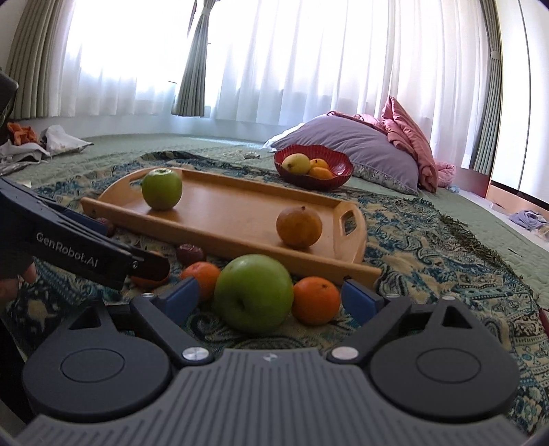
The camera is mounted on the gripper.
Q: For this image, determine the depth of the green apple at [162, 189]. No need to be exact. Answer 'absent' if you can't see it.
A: About 31 cm
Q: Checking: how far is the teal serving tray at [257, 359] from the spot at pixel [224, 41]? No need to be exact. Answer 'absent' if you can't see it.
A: absent
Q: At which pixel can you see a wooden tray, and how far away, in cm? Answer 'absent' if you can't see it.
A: [220, 220], 34 cm
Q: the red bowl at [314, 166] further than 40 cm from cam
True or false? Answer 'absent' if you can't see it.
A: True
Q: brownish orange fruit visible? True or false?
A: True
